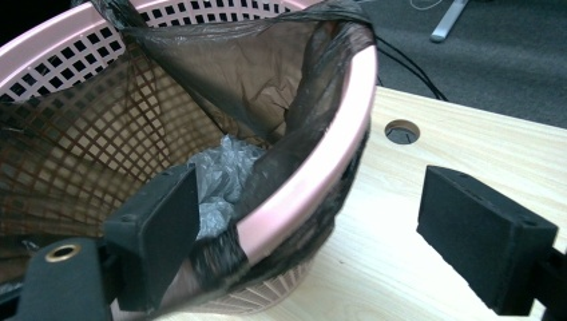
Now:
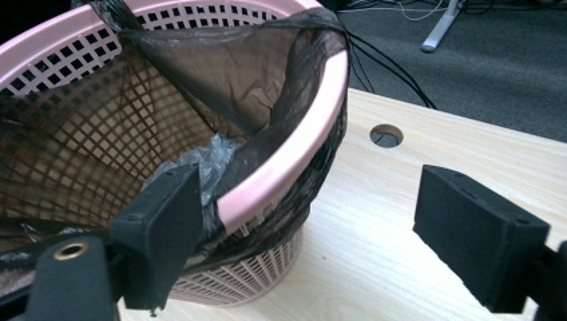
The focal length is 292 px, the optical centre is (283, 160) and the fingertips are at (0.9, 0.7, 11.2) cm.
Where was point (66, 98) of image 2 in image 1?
[69, 102]
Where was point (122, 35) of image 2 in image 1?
[125, 33]
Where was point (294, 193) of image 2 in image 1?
[321, 205]
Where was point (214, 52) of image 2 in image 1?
[224, 50]
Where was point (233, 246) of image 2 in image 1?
[255, 268]
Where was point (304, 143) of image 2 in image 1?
[334, 154]
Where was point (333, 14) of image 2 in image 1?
[356, 4]
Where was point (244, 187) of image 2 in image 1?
[268, 208]
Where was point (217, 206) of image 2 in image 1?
[237, 232]
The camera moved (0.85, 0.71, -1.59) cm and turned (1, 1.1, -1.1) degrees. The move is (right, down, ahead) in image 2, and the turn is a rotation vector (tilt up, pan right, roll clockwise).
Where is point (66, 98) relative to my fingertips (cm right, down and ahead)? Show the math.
Match in image 1: (69, 102)
Lens distortion: small
Corrected for the turn = (69, 102) rotated by (-1, -1.1, 1.1) degrees = (62, 102)
Disparity in x = 62 − 66 = -4 px, too small to triangulate
Estimated depth ≈ 25.2 cm
Right of the camera ≈ -19.0 cm
Down from the camera ≈ -5.4 cm
From the fingertips = (right, down, depth) − fingertips = (-19.0, -5.4, 25.2) − (0.9, 0.7, 11.2) = (-19.9, -6.1, 14.0) cm
Is that point where the fingertips would close? no
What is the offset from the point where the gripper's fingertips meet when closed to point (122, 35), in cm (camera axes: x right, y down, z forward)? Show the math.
Match in image 1: (125, 33)
Lens distortion: small
Corrected for the turn = (125, 33) rotated by (-1, -1.1, 1.1) degrees = (121, 35)
Disparity in x = 121 − 122 = -1 px, too small to triangulate
Estimated depth ≈ 26.1 cm
Right of the camera ≈ -14.5 cm
Down from the camera ≈ -11.3 cm
From the fingertips = (right, down, depth) − fingertips = (-14.5, -11.3, 26.1) − (0.9, 0.7, 11.2) = (-15.4, -12.0, 14.9) cm
Is that point where the fingertips would close? no
